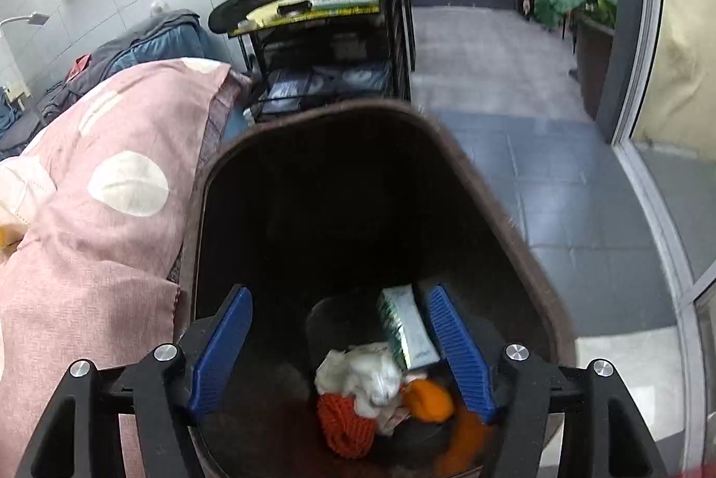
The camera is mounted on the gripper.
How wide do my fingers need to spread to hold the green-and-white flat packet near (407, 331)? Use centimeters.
5.2 cm.
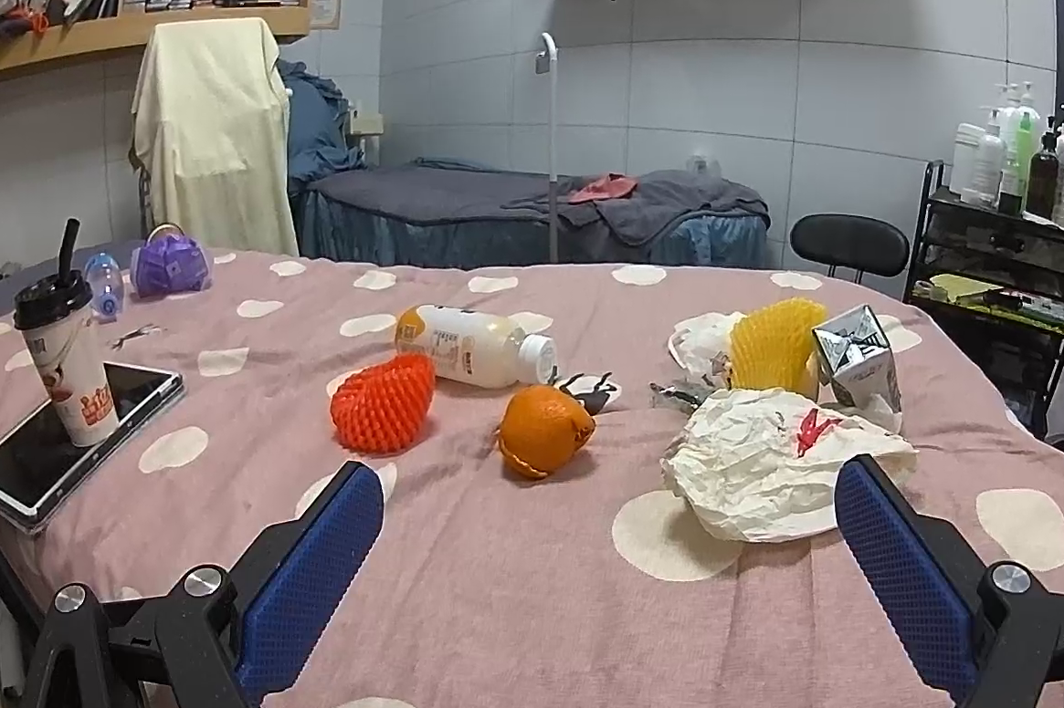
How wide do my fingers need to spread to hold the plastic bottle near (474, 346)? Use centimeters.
6.2 cm.
